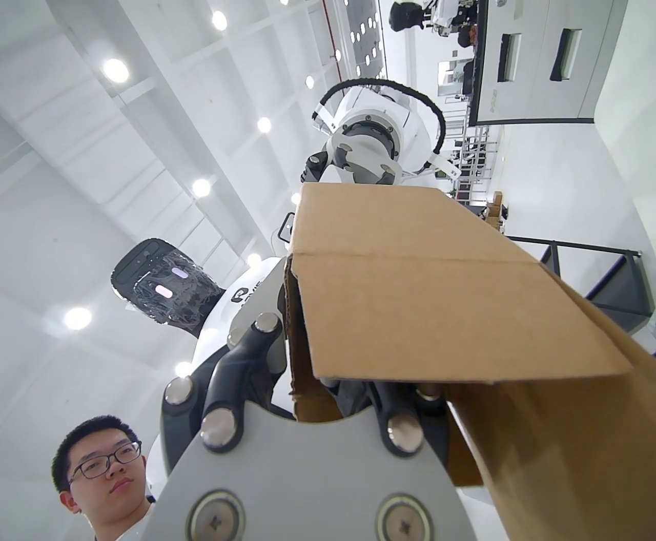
Query: Along the viewing direction, how far away is pixel (76, 88)?
(a) 2.5 metres (b) 1.3 metres
Result: a
Query: What depth would a depth sensor at the camera report for pixel (54, 75)?
(a) 3.7 metres (b) 9.7 metres (c) 2.3 metres (d) 6.0 metres
Result: c
Query: Nearer to camera: pixel (542, 206), or pixel (112, 265)?
(a) pixel (112, 265) (b) pixel (542, 206)
Result: b
